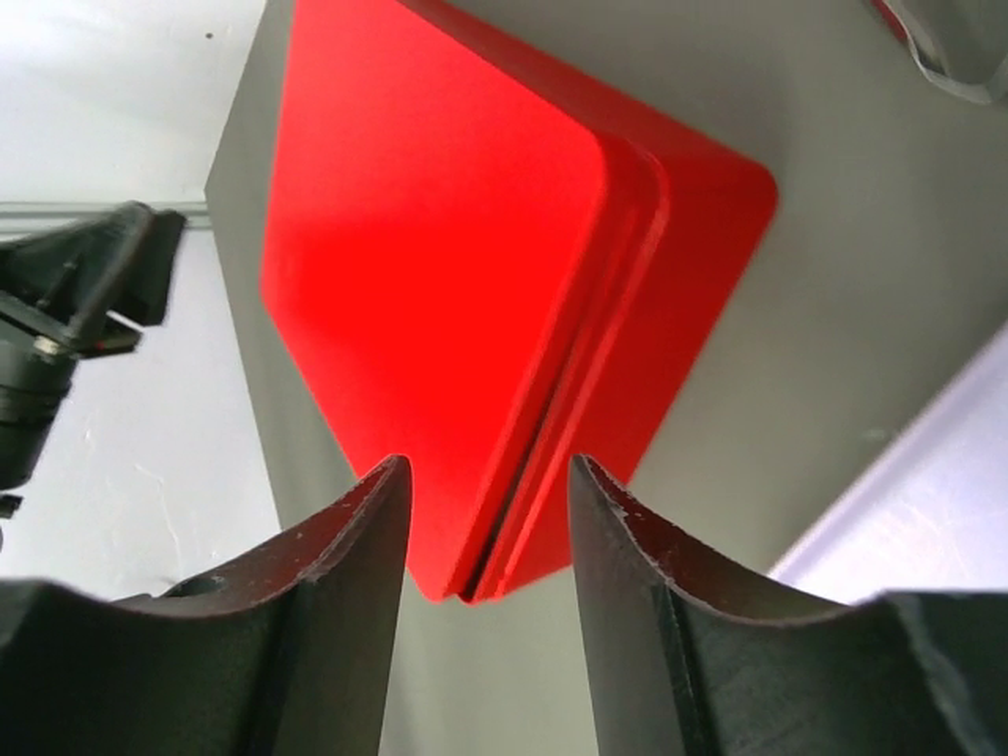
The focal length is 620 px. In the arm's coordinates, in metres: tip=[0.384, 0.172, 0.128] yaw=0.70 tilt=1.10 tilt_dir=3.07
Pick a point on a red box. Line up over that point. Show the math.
Red box: at (443, 237)
Going straight down, the gripper lands at: (751, 406)
Gap right in the picture ≈ -0.074 m
Gap up in the picture ≈ 0.056 m
Picture right, in the arm's axes = (cos(yaw), sin(yaw)) = (cos(0.70), sin(0.70)) = (0.765, 0.644)
Picture up, in the arm's axes = (-sin(yaw), cos(yaw)) = (-0.644, 0.765)
Move = gap right * picture right + gap up * picture up = -0.074 * (0.765, 0.644) + 0.056 * (-0.644, 0.765) = (-0.093, -0.005) m
Goal = tip + move = (0.384, 0.172) + (-0.093, -0.005) = (0.291, 0.167) m
Length of the move = sqrt((-0.093)^2 + (-0.005)^2) = 0.093 m
Already lined up (within 0.02 m)? 0.093 >= 0.02, so no
